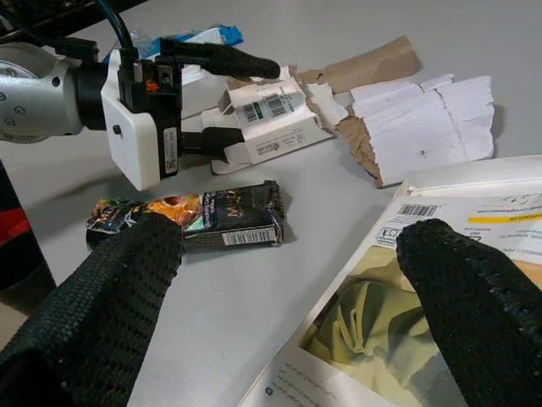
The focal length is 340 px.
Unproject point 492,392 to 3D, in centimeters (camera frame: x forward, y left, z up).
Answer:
(6.3, -4.1, -3.5)

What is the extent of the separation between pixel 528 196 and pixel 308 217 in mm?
110

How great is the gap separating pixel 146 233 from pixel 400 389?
8.9 cm

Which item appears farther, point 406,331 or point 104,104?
point 104,104

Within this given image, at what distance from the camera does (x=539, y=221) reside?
0.12 metres

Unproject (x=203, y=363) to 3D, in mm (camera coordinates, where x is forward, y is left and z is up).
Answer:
(167, 32, -79)

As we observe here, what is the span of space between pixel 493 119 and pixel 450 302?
0.613 ft

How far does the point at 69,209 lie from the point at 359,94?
0.24 metres

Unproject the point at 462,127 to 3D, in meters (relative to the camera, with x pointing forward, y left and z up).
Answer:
(0.214, -0.121, 0.046)

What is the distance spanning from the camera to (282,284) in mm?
185

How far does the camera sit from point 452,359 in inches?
2.99

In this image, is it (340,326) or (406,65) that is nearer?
(340,326)

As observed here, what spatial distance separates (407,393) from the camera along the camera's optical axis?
0.10m

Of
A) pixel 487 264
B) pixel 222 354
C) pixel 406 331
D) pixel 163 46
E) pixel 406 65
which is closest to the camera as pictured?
pixel 487 264

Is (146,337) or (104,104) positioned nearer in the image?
(146,337)

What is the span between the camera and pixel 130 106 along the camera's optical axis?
185 millimetres

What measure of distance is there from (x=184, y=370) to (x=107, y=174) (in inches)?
7.58

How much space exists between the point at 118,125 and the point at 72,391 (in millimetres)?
166

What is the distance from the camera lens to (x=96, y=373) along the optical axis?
0.06 metres

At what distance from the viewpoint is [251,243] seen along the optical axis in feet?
0.69

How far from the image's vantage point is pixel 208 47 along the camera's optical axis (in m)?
0.23

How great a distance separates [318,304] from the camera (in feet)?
0.47

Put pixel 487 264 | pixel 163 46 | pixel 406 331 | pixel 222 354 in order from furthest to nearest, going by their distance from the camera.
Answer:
1. pixel 163 46
2. pixel 222 354
3. pixel 406 331
4. pixel 487 264
